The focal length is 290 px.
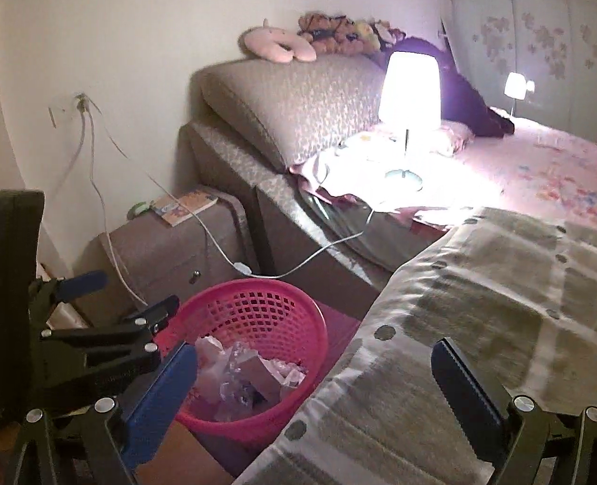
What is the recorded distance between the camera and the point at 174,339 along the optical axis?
1.096ft

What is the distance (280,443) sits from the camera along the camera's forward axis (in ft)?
0.495

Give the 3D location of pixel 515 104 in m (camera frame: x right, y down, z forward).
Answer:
(2.302, -1.561, 2.266)

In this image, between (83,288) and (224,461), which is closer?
(83,288)

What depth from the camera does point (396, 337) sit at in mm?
202

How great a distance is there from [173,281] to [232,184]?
1.230 ft

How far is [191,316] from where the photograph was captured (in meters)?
0.361

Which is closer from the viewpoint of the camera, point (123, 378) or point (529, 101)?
point (123, 378)

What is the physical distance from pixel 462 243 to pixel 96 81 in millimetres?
1142

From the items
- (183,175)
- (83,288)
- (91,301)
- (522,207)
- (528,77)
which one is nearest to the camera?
(83,288)

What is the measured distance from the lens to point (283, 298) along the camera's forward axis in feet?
1.191

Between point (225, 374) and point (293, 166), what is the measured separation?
2.385 feet

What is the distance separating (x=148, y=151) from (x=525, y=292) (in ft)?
3.823

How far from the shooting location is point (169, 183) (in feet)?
3.532

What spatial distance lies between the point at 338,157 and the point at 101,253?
0.930 metres

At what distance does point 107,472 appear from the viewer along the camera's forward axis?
0.039 m

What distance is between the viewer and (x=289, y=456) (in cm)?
14.2

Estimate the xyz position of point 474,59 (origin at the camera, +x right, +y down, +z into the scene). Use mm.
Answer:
(1938, -2149, 2406)

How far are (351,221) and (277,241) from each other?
0.892ft

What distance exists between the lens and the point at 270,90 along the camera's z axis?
932mm

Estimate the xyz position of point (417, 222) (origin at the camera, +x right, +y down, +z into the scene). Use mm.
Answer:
(277, -50, 645)

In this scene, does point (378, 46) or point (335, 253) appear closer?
point (335, 253)

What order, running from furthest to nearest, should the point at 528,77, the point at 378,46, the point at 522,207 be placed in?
the point at 528,77
the point at 378,46
the point at 522,207
